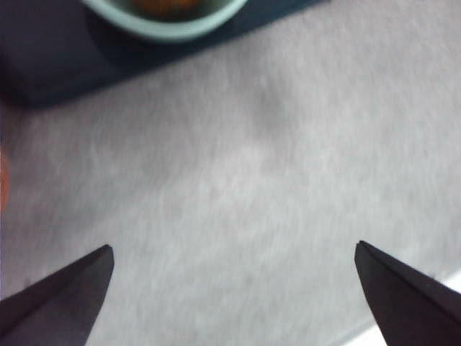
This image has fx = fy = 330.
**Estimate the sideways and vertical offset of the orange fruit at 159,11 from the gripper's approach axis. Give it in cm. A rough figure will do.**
5 left / 10 up

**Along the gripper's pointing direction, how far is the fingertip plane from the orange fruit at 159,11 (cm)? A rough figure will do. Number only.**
14

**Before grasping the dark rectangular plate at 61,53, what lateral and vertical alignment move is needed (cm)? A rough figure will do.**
12 left / 7 up

